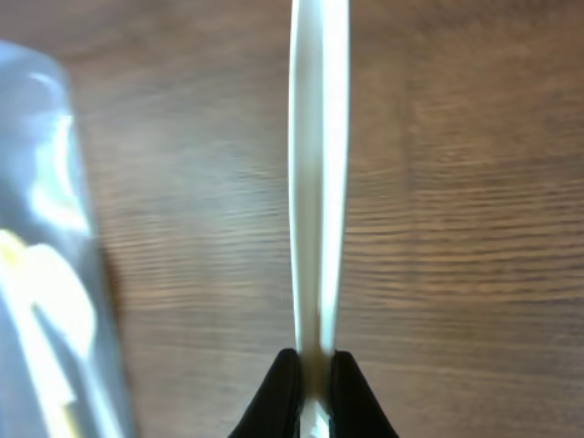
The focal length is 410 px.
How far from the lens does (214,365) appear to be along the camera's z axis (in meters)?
0.210

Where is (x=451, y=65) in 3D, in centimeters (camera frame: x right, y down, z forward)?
(5.9, -5.7, 14.7)

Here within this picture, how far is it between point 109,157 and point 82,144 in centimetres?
2.2

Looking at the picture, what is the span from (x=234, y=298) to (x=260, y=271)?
0.82 inches

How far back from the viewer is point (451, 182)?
151 millimetres

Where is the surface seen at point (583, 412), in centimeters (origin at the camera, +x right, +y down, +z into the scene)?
(10.5, 6.9, 13.9)

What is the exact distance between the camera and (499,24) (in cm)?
13.9

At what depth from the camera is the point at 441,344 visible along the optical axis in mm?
159

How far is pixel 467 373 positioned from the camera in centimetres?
15.5

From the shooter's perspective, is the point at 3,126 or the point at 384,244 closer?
the point at 384,244

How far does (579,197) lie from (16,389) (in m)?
0.347

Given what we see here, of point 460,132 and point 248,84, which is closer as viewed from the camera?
point 460,132

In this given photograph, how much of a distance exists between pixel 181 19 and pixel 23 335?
227mm

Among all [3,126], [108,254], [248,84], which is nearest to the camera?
[248,84]

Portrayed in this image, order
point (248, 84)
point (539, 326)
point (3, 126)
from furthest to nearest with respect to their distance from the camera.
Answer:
point (3, 126), point (248, 84), point (539, 326)

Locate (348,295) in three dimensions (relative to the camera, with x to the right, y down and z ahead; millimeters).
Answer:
(25, 33, 174)

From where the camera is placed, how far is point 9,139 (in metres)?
0.261

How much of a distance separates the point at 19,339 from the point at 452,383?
0.273 meters

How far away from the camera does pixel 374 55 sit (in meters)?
0.159

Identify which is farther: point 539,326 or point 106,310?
point 106,310

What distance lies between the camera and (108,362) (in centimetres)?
24.4

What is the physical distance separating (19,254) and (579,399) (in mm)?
309

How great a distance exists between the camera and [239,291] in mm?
198
